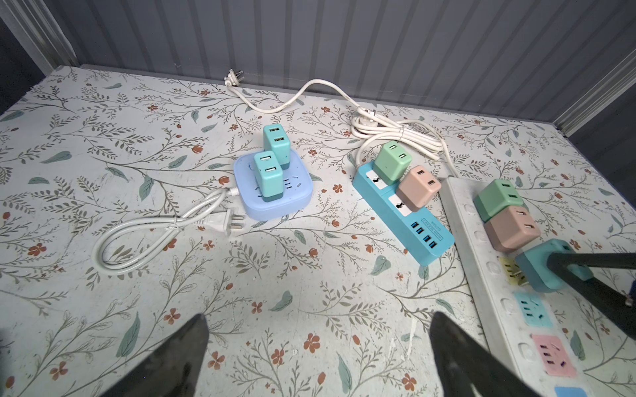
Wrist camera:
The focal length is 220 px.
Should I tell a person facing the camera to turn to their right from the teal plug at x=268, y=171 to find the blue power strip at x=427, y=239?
No
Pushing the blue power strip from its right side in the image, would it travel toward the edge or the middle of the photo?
The middle
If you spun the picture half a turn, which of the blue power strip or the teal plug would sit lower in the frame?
The teal plug
